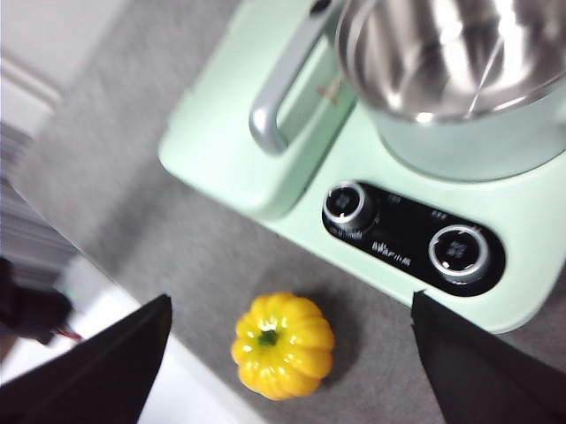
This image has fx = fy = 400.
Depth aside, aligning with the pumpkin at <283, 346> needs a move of 0.006 m to the left and 0.132 m down.
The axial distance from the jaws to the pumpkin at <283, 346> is 0.139 m.
